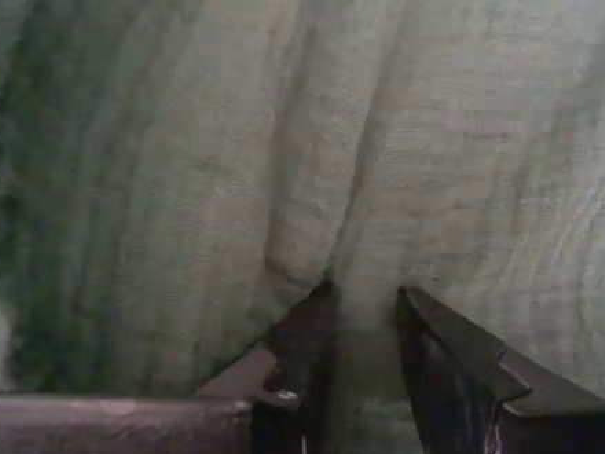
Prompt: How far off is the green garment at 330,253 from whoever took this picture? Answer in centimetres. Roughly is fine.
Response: approximately 11 centimetres

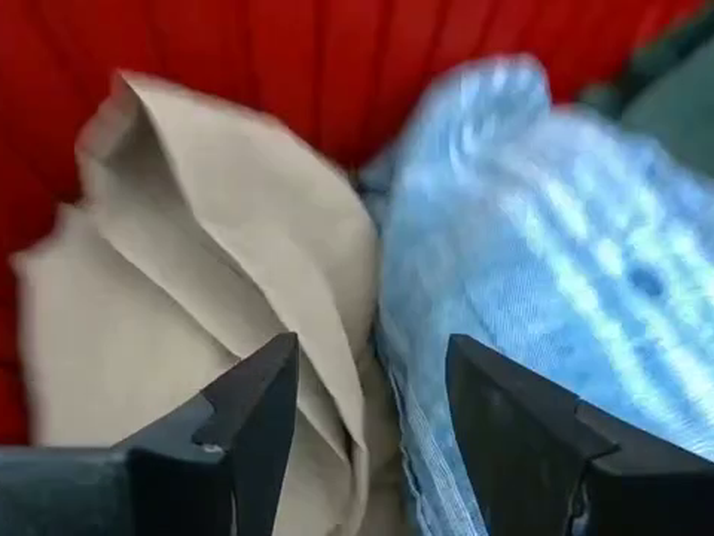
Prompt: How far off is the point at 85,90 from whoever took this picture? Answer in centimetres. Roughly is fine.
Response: approximately 17 centimetres

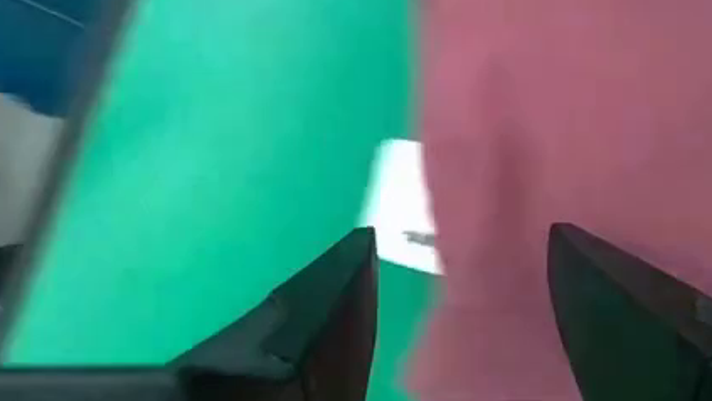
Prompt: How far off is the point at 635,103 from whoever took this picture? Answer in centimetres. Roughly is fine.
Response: approximately 12 centimetres

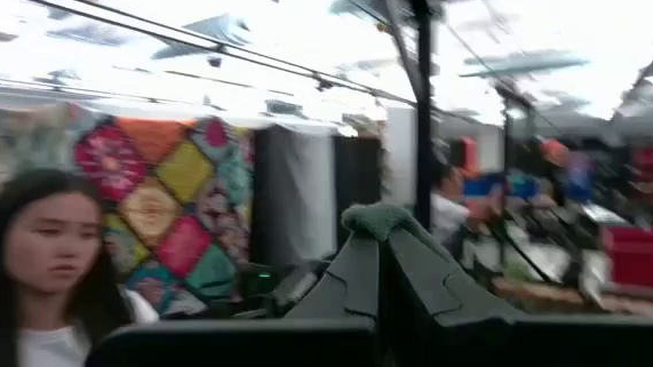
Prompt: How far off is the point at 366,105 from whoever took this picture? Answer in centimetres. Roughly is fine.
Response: approximately 452 centimetres

